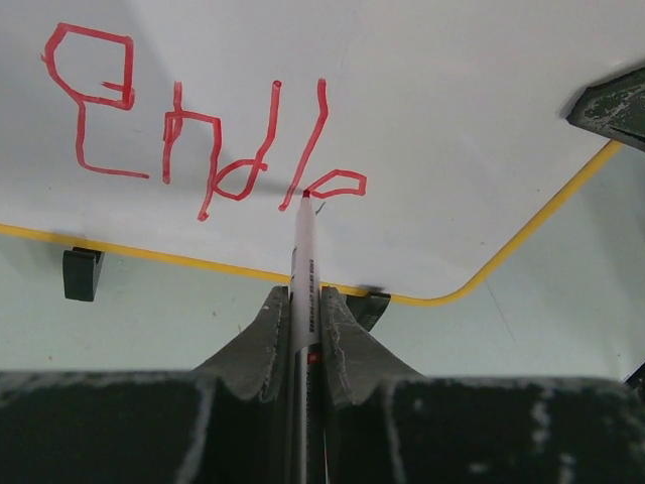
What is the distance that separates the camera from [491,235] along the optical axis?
0.212 meters

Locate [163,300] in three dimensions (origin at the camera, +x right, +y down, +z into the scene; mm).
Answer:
(-87, 32, 236)

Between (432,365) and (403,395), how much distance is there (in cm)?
27.7

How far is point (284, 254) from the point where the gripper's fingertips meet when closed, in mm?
69

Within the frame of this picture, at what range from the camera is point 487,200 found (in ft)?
0.637

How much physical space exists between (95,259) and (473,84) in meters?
0.177

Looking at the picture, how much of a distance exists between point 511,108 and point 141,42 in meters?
0.130

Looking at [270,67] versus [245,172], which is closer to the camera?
[270,67]

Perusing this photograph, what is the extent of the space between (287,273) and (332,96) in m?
0.104

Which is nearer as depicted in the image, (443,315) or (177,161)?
(177,161)

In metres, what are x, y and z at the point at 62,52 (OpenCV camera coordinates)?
(-0.083, -0.060, 0.135)

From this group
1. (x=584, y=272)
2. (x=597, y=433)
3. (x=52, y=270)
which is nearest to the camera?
(x=597, y=433)

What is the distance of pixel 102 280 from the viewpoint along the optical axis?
22.6 cm

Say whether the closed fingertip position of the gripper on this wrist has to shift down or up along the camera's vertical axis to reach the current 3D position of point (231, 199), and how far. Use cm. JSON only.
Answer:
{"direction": "up", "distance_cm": 3.8}

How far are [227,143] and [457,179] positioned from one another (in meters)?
0.096

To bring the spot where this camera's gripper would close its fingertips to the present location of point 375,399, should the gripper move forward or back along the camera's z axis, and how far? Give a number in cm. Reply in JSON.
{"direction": "back", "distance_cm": 11.5}

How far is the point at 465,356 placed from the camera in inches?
11.83

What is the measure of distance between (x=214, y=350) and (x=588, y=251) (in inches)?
11.14

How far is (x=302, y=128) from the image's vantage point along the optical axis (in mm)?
162

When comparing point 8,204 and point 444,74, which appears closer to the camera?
point 444,74

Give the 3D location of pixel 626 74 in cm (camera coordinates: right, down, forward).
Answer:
(10.6, -5.9, 15.3)

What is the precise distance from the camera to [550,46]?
0.144 metres

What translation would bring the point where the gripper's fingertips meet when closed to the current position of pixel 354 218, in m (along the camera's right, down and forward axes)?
(0.019, -0.030, 0.050)

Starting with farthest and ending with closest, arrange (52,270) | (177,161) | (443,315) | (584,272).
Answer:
(584,272), (443,315), (52,270), (177,161)

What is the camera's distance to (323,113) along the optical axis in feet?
0.517

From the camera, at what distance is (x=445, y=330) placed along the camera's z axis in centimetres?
29.5

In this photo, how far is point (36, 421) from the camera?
31 mm
